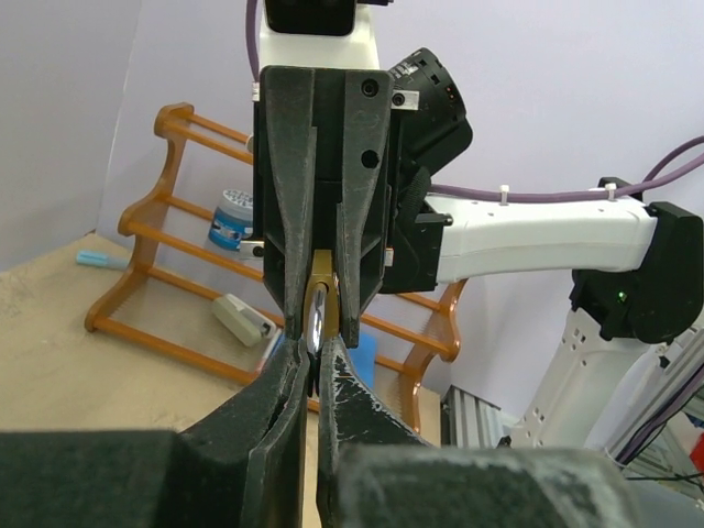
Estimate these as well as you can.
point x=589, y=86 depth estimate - 71.0 centimeters
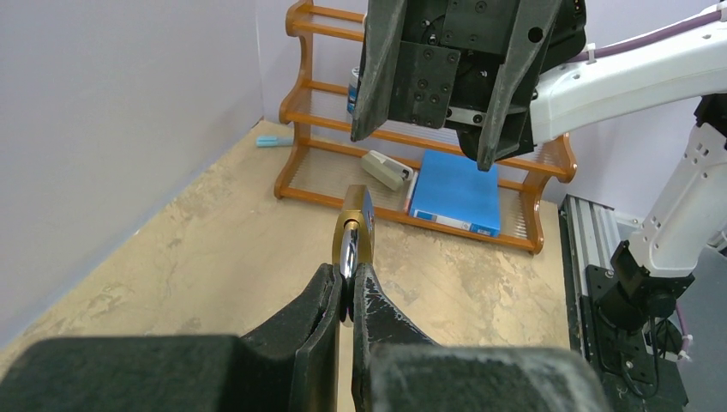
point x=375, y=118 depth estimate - 19.9 centimeters
